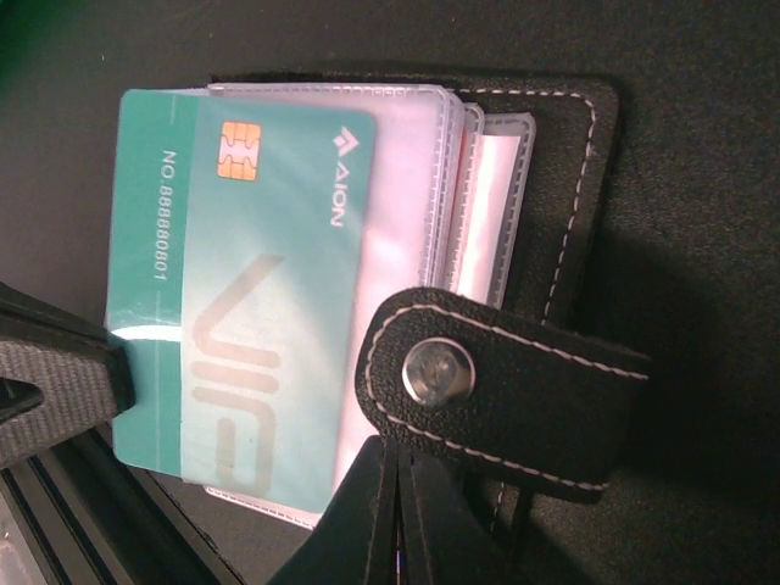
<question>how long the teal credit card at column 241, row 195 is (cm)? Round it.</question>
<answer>~8cm.</answer>
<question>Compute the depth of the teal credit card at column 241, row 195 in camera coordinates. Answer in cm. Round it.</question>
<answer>~9cm.</answer>
